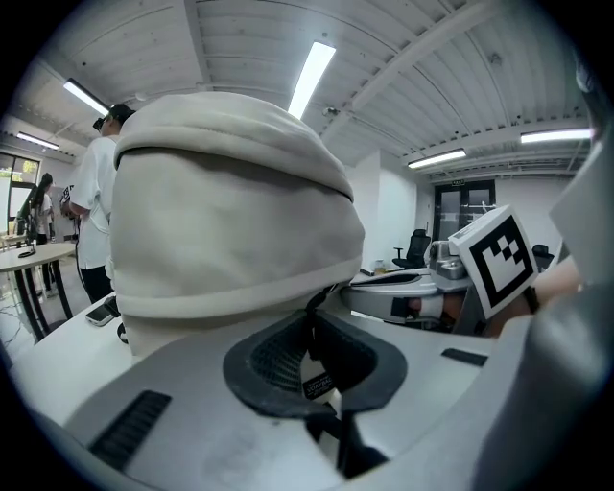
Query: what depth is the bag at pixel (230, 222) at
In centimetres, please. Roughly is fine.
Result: 11 centimetres
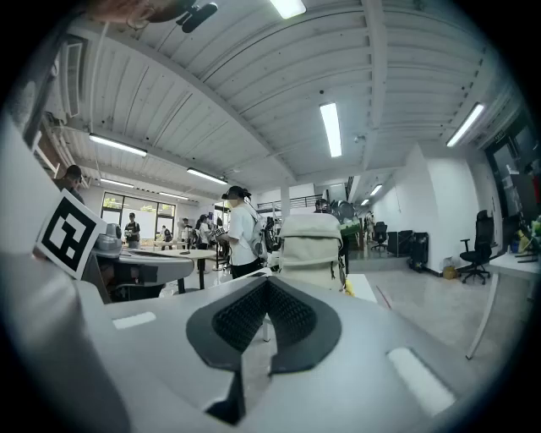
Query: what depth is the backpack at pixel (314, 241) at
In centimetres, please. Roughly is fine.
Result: 52 centimetres
